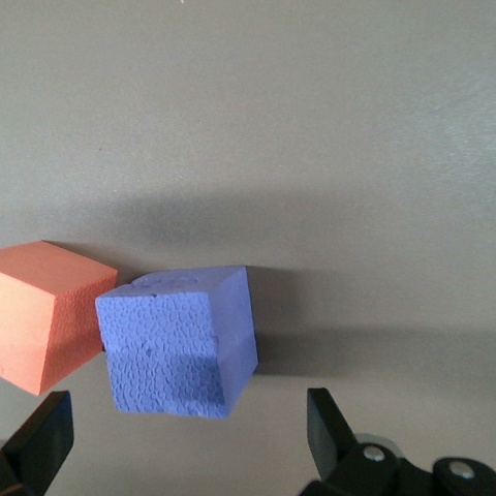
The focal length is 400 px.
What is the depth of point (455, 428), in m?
0.202
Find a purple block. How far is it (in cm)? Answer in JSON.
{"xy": [177, 328], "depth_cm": 17.3}
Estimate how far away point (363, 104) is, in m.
0.190
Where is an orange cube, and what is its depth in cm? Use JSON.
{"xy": [25, 317], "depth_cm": 20.3}
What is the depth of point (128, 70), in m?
0.225
